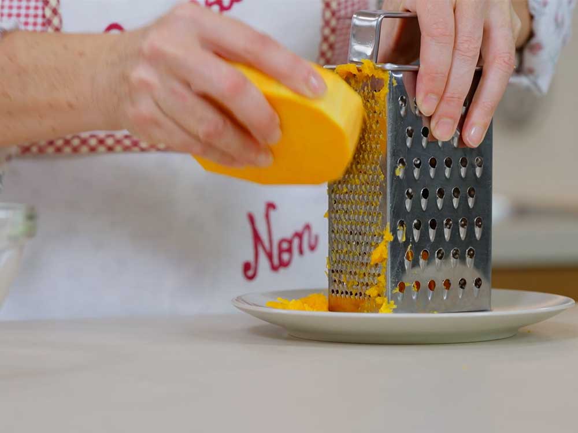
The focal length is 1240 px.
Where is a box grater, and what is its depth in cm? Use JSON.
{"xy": [408, 200], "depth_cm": 91.3}
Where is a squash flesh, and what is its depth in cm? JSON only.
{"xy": [305, 133], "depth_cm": 84.4}
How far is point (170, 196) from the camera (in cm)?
117.9
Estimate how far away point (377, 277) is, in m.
0.912
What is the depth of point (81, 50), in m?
0.936
